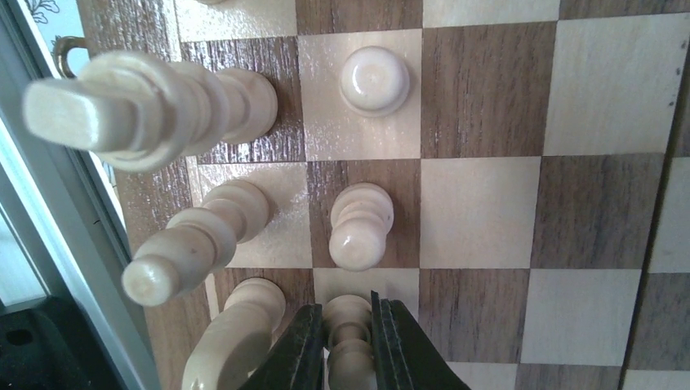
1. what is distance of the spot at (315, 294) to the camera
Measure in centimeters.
10.2 centimeters
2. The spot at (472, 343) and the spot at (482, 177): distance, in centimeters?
5.0 centimeters
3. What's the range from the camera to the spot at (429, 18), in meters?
0.081 meters
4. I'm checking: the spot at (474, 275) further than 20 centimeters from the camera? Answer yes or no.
No
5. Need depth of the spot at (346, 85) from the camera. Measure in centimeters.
6.2 centimeters
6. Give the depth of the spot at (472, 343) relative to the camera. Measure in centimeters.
10.2 centimeters
